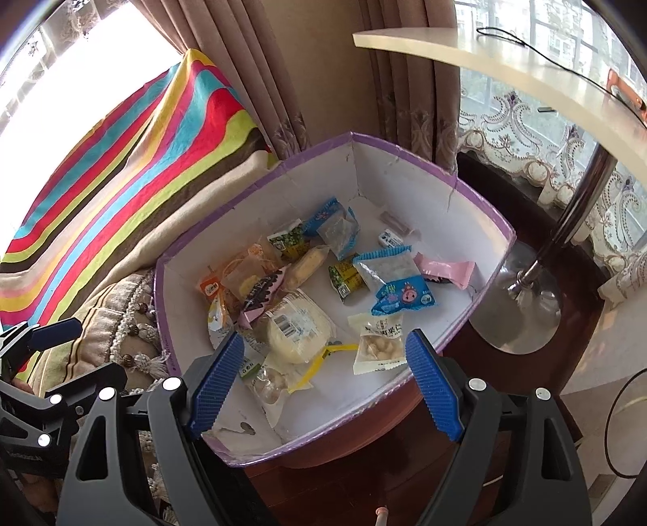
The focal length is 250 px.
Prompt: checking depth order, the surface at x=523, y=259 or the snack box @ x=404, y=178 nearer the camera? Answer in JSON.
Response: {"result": "snack box @ x=404, y=178"}

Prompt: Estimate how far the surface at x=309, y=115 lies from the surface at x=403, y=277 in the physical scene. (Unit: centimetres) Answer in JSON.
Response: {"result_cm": 62.6}

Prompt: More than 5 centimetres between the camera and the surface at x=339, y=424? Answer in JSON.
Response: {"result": true}

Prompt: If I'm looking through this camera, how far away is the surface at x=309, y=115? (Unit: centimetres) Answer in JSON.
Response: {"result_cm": 64.7}

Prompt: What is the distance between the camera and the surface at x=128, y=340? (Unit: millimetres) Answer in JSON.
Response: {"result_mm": 158}

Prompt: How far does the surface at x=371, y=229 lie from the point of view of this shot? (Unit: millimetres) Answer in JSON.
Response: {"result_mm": 341}

